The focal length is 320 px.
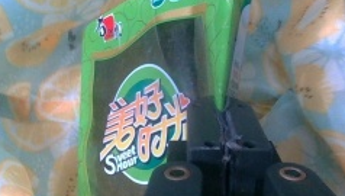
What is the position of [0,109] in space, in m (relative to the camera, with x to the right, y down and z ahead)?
(-0.101, 0.007, 0.189)

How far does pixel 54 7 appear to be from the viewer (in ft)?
0.560

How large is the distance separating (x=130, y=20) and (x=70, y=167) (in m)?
0.100

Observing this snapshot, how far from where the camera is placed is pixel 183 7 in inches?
4.82

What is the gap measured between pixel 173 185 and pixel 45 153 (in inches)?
5.97

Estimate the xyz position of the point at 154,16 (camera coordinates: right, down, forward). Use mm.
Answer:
(-8, -36, 141)

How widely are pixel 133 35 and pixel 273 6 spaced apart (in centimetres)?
8.5

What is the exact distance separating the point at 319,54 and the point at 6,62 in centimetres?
16.8

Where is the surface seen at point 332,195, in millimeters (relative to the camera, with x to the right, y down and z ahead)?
(33, 20, 62)

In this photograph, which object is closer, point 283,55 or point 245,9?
point 245,9

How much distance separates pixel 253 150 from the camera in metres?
0.076

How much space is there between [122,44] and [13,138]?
3.52 inches

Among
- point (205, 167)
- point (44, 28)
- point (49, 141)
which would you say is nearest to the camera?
point (205, 167)

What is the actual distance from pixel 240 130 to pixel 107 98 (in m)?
0.101

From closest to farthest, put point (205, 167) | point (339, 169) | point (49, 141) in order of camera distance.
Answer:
point (205, 167) → point (339, 169) → point (49, 141)

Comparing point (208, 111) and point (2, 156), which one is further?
point (2, 156)

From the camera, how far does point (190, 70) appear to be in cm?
11.8

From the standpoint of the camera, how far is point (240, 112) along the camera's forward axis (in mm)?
96

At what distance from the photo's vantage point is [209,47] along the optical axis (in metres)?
0.107

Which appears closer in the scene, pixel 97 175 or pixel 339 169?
pixel 339 169

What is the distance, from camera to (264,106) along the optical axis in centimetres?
17.9

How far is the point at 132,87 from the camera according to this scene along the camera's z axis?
0.156 m

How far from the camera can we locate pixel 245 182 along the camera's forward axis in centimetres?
7.7
